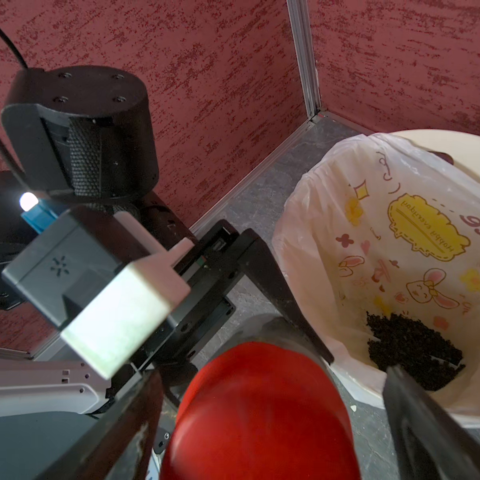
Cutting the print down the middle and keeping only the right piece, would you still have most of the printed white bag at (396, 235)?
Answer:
yes
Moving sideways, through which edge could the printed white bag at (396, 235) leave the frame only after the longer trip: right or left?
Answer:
left
